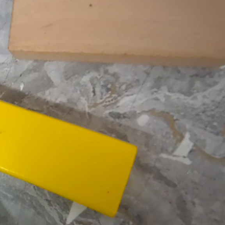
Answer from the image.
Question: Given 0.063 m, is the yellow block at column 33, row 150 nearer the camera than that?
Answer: no

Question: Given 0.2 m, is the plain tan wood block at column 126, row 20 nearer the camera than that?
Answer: yes

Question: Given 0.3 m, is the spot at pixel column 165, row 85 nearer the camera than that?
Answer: yes

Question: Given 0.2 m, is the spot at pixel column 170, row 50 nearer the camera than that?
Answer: yes

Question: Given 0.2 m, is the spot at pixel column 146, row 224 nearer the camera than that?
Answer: yes

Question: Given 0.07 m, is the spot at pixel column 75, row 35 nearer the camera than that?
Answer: no

